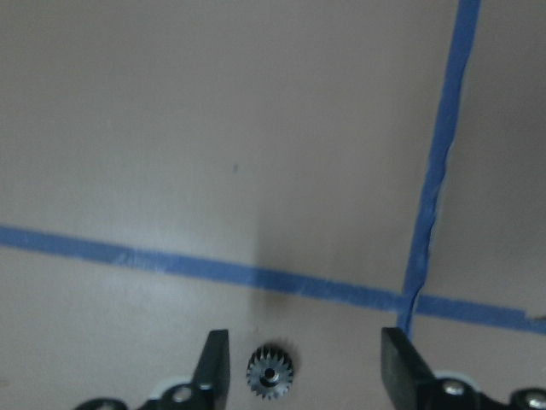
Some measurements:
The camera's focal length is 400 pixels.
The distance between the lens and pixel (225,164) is 18.6 centimetres.
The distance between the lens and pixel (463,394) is 11.1 centimetres.
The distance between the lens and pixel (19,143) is 18.9 centimetres.
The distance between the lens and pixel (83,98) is 18.6 centimetres.
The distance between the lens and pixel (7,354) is 19.5 centimetres.
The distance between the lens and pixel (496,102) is 18.1 centimetres.
